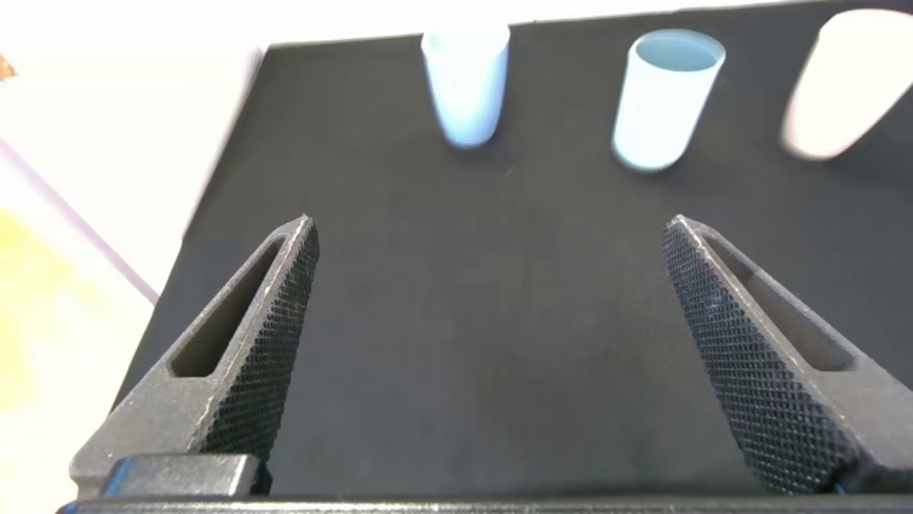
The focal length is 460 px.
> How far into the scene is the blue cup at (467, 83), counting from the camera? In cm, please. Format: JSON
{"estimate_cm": 41.2}
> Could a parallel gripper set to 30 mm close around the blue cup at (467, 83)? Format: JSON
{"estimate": false}
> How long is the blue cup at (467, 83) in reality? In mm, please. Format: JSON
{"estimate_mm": 114}
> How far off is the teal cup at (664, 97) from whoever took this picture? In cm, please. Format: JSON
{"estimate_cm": 37.3}
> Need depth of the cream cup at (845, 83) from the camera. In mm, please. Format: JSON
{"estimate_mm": 361}
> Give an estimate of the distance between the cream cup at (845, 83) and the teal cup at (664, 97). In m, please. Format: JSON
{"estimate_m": 0.139}
